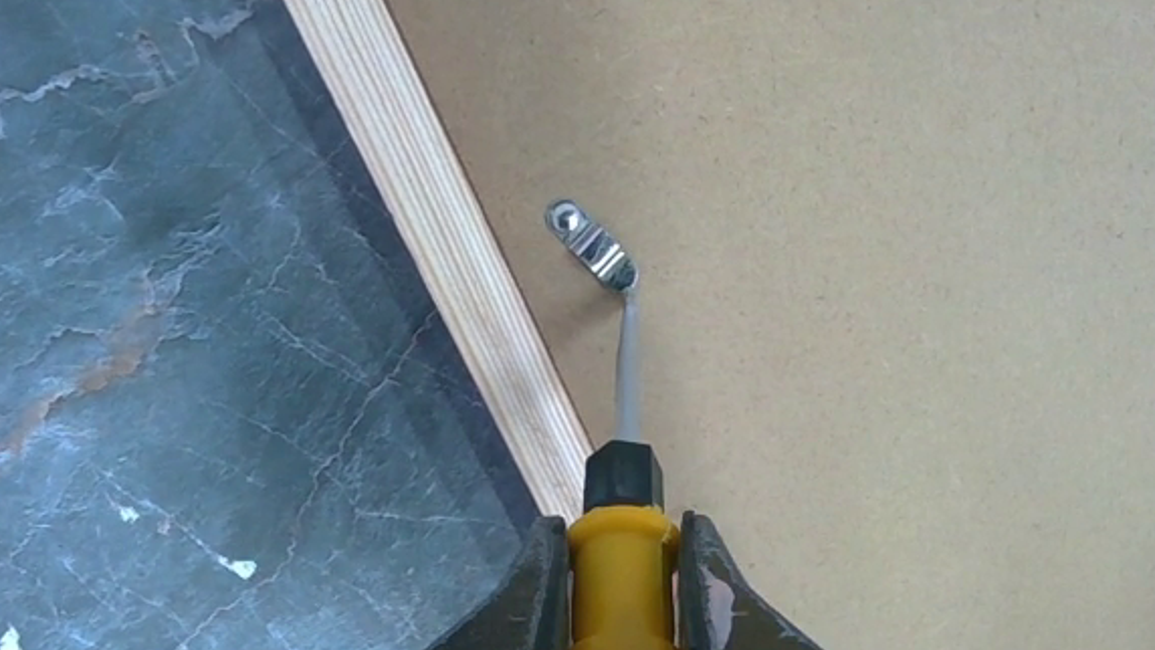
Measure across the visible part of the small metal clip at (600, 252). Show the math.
Actual size ≈ 2.3 cm
Endpoints: (552, 204), (633, 286)
Apparent size = √((633 - 552)² + (286 - 204)²) = 115 px
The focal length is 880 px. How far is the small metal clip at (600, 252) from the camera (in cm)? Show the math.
Distance from the camera = focal length · actual size / apparent size = 880 · 2.3 / 115 = 17.6 cm
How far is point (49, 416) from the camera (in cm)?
16.8
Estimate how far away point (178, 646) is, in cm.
18.7
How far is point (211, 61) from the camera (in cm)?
15.9
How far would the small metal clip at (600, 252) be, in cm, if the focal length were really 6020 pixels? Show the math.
Distance from the camera = focal length · actual size / apparent size = 6020 · 2.3 / 115 = 120.4 cm
